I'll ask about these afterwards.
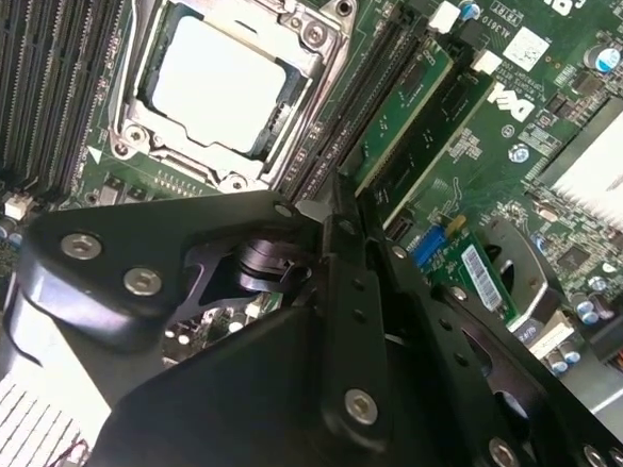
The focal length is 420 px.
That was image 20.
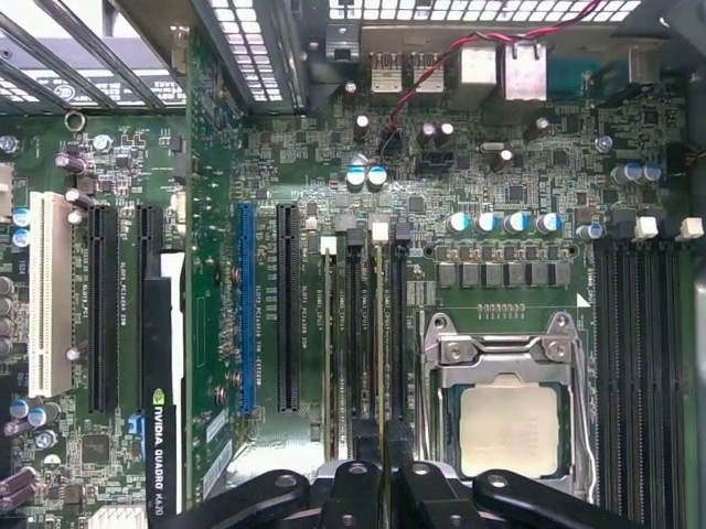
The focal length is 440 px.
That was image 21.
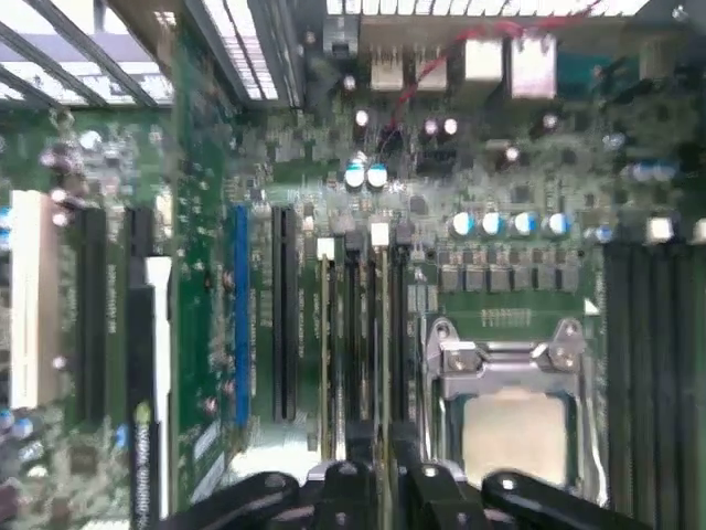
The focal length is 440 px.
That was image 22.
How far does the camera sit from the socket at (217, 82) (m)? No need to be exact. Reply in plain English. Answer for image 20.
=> Around 0.16m.
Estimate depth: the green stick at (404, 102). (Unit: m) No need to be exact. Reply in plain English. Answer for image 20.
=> Roughly 0.15m.
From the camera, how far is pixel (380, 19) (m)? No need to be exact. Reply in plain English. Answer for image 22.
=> The camera is 0.16m from pixel (380, 19).
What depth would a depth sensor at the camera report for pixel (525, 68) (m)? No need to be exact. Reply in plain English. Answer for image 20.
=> Close to 0.16m.
